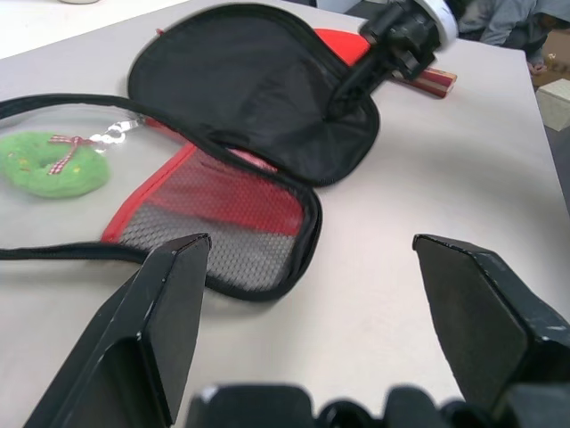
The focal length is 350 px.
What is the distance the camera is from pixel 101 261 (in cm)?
19.8

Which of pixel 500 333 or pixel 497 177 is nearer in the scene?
pixel 500 333

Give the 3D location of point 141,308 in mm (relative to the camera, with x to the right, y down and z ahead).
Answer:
(-26, 17, 64)

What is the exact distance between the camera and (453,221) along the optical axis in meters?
0.263

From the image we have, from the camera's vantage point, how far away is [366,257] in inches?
8.88

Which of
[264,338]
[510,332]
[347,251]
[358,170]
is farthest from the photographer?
[358,170]

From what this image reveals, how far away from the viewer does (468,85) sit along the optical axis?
1.522ft

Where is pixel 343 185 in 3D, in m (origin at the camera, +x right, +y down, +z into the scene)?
(0.047, -0.025, 0.279)

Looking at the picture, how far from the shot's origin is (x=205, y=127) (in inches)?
12.35

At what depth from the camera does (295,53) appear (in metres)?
0.402

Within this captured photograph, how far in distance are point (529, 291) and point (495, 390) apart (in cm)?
2.0

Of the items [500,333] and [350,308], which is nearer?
[500,333]

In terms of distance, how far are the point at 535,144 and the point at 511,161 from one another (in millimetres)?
61

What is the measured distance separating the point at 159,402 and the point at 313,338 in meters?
0.128

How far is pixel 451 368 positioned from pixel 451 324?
0.40 inches

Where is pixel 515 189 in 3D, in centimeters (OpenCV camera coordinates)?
(20.1, -2.4, 30.2)

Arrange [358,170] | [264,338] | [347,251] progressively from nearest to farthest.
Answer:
[264,338] < [347,251] < [358,170]

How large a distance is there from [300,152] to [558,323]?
262 millimetres

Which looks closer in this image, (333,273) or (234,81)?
(333,273)

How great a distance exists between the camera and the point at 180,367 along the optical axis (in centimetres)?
7.3

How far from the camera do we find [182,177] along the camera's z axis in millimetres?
262

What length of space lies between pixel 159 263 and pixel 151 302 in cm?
1.3

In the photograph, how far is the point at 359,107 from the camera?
355mm
